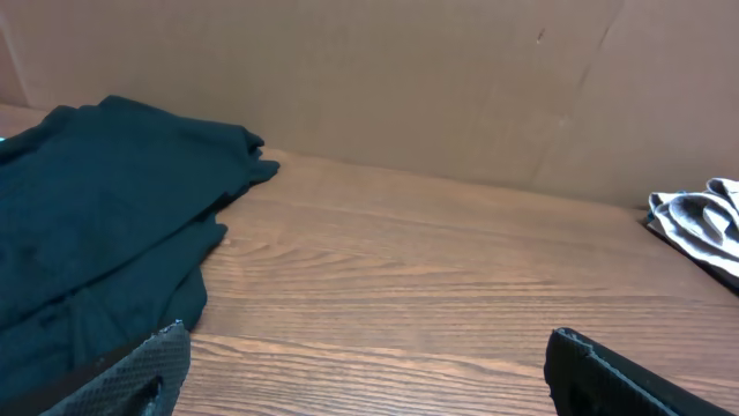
Which one is closer up, the brown cardboard wall at pixel (x=370, y=81) or point (x=136, y=344)? Point (x=136, y=344)
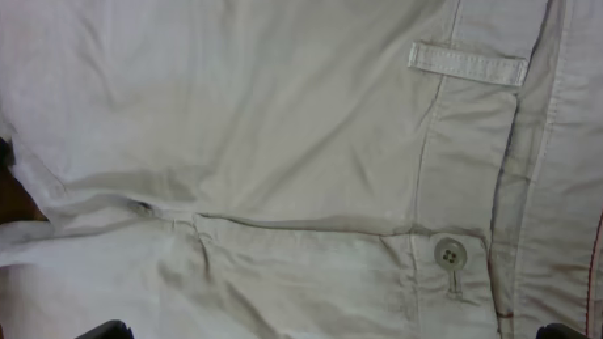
Which one is closer up, point (x=243, y=25) or the button at pixel (x=450, y=255)? The button at pixel (x=450, y=255)
